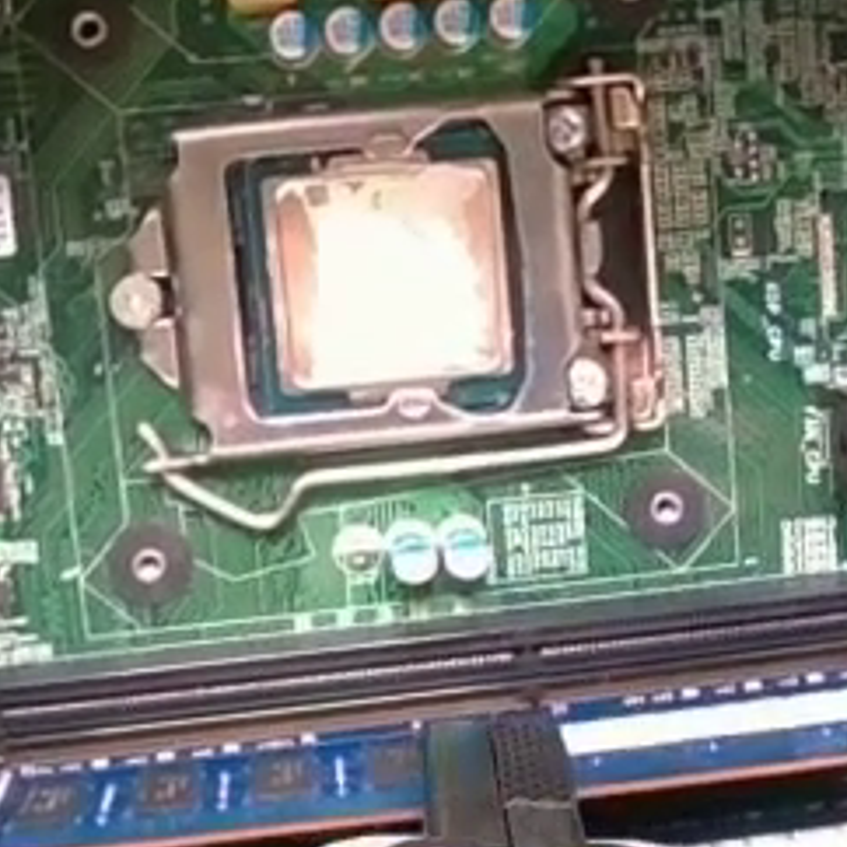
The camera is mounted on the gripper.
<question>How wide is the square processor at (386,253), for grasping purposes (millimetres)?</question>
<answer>32 millimetres</answer>
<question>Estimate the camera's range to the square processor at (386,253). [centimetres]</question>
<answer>19.0 centimetres</answer>
